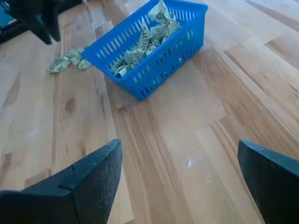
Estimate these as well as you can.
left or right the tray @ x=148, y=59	Left.
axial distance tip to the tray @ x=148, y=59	6in.
